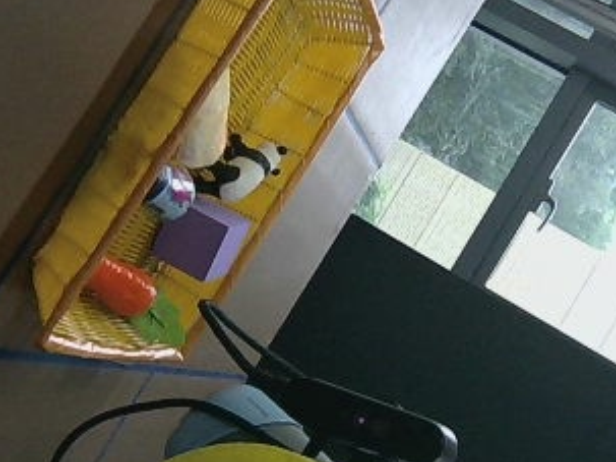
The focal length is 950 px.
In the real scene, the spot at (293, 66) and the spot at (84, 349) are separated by 0.369m, point to point.
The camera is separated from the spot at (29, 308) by 0.798m.
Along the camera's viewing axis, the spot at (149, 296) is 0.870m out.
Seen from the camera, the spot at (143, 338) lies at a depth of 0.907m.
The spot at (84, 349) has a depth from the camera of 0.780m.
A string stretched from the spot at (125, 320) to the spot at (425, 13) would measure 0.660m.
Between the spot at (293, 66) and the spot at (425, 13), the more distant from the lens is the spot at (425, 13).
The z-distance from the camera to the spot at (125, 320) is 0.893m.
